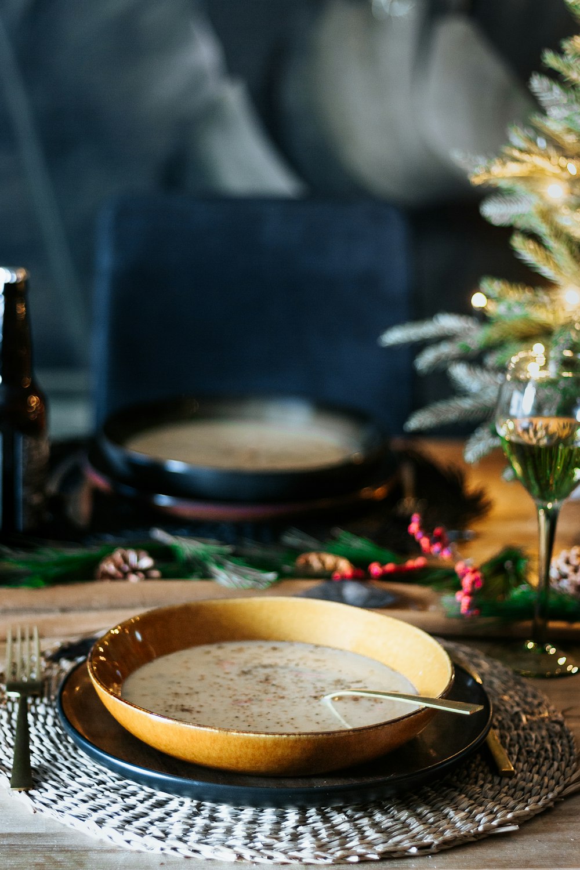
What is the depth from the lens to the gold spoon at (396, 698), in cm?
137.4
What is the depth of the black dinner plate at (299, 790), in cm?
136.2
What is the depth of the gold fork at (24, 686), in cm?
149.3
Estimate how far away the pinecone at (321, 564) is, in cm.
173.1
